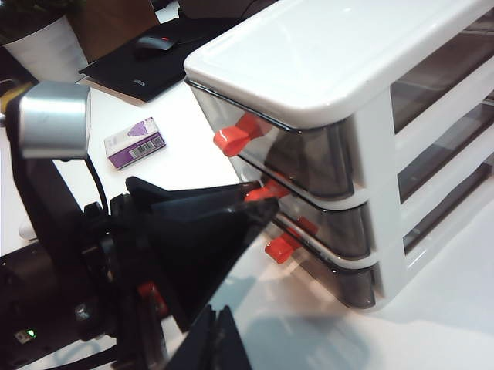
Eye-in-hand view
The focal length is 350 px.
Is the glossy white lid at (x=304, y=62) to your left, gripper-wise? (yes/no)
No
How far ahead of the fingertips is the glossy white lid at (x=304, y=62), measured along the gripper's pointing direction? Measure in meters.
Approximately 0.114 m
